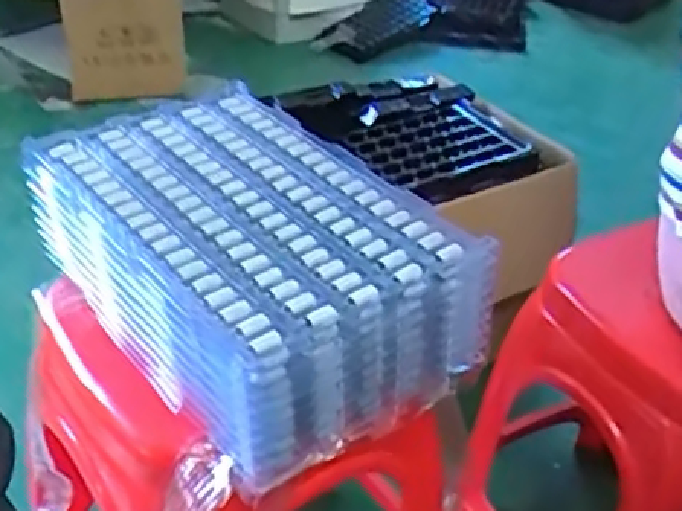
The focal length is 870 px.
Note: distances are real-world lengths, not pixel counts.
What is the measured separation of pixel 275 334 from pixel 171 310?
0.092 metres

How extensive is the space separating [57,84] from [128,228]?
69.89 inches

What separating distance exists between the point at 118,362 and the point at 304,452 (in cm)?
20.1

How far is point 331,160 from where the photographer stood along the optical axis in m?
0.789

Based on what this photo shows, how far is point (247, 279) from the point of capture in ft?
2.148

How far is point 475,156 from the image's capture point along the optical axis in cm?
131.1

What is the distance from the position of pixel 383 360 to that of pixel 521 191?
631 mm

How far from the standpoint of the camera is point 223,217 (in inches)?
29.03

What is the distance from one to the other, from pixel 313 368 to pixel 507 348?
420 millimetres

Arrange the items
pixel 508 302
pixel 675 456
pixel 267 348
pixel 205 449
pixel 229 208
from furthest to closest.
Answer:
pixel 508 302, pixel 675 456, pixel 229 208, pixel 205 449, pixel 267 348

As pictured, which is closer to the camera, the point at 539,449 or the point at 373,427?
the point at 373,427

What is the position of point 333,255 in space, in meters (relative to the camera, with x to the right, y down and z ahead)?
(-0.006, 0.000, 0.678)

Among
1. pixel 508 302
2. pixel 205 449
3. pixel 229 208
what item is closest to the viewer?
pixel 205 449

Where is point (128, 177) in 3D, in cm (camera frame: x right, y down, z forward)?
(-18.9, -7.0, 77.7)

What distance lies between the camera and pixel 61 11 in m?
2.227

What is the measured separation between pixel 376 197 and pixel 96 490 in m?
0.349

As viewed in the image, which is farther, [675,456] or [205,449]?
[675,456]

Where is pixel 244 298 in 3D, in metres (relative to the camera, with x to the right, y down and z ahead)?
(-0.070, 0.031, 0.638)

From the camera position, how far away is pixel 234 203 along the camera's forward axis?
0.751 meters

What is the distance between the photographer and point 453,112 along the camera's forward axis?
4.680 feet

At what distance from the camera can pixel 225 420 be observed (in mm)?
625

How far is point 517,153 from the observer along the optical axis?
1.284 metres

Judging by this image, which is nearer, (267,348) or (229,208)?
(267,348)
